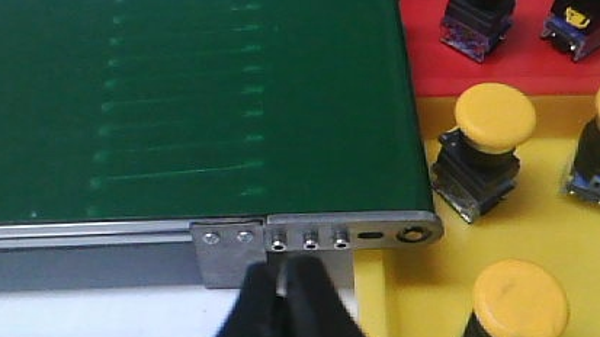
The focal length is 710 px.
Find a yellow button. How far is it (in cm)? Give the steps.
Location: (522, 304)
Endpoints: (489, 334), (549, 274)
Apparent span = sqrt((549 - 489)**2 + (334 - 274)**2) = 85 px
Actual span ~ 3.6 cm
Depth = focal length * actual span / apparent span = 710 * 3.6 / 85 = 30.1 cm
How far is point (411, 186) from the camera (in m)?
0.326
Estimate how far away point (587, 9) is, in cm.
42.8
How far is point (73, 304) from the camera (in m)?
0.371
